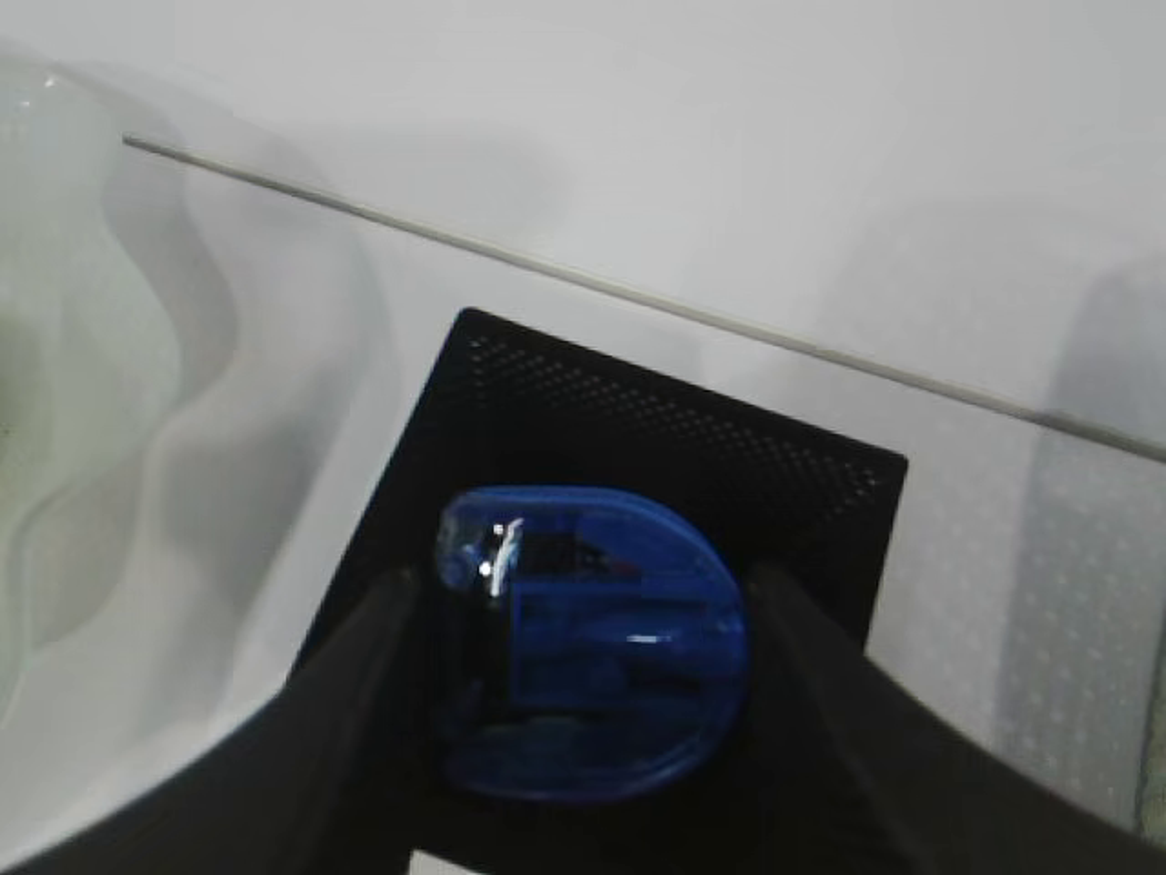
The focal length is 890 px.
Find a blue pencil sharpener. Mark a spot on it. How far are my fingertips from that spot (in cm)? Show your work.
Where the fingertips would meet: pixel (578, 590), depth: about 12.1 cm
Blue pencil sharpener: pixel (596, 655), depth: about 11.0 cm
Ahead = object depth - fingertip depth = 11.0 - 12.1 = -1.1 cm
Right of the fingertips: about 0.2 cm
Down from the fingertips: about 0.6 cm
Total distance = sqrt(ahead^2 + right^2 + down^2) = sqrt((-1.1)^2 + 0.2^2 + 0.6^2) = 1.3 cm
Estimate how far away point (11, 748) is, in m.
0.210
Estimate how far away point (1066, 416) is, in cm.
25.6
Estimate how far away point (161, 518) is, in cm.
23.3
